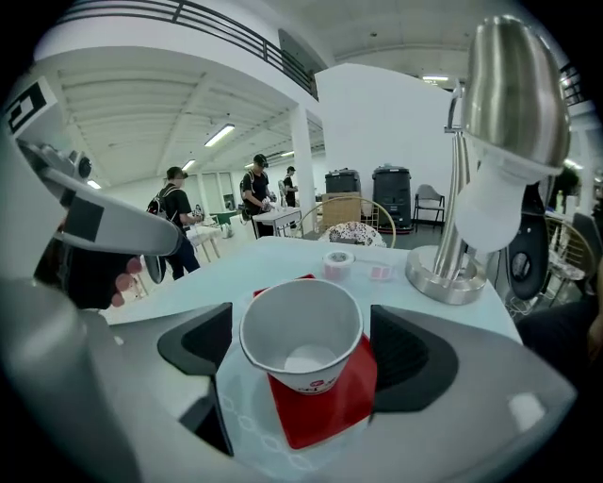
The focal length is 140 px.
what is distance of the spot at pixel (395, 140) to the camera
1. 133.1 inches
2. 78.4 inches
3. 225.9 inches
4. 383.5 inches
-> 2
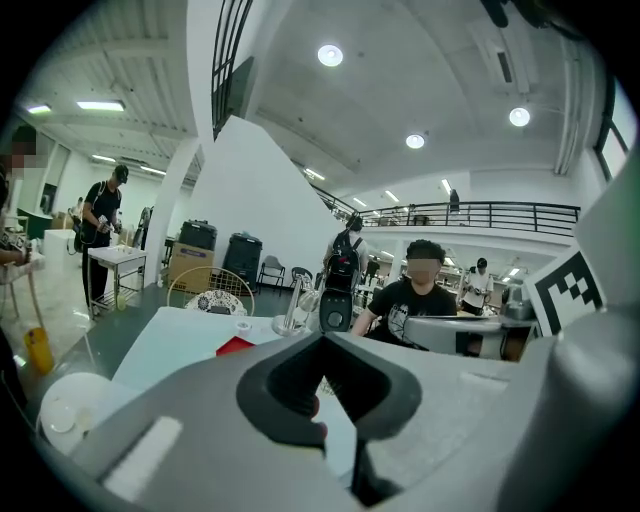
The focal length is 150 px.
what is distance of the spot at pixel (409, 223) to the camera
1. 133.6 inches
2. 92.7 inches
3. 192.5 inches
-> 3
